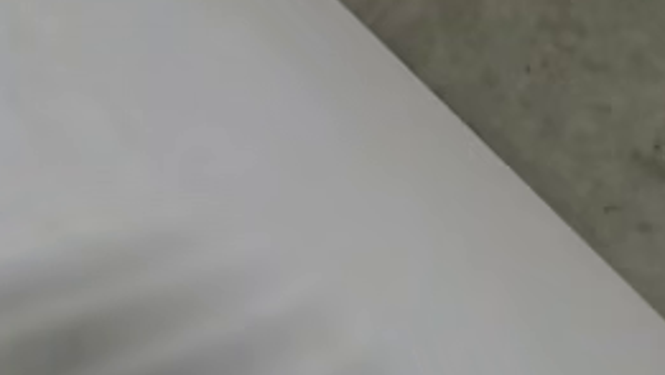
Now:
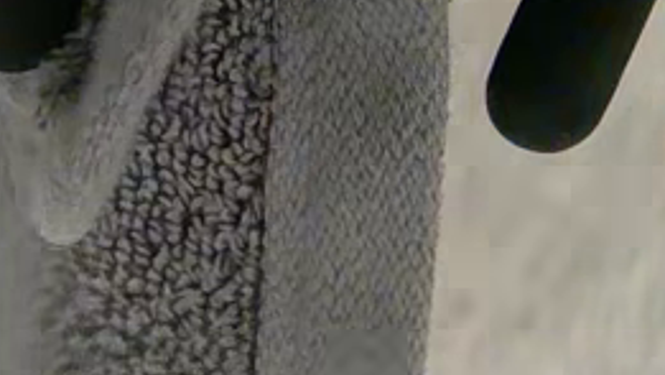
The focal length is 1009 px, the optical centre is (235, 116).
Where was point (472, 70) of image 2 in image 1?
out of view
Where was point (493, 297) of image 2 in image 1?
out of view
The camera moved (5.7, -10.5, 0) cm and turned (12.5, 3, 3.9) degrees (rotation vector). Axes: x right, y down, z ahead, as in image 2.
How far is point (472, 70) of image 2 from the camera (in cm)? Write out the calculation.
Same point in image 1: out of view, so can't triangulate
Depth: about 68.7 cm
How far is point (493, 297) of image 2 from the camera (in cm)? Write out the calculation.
Same point in image 1: out of view, so can't triangulate
Depth: about 65.8 cm
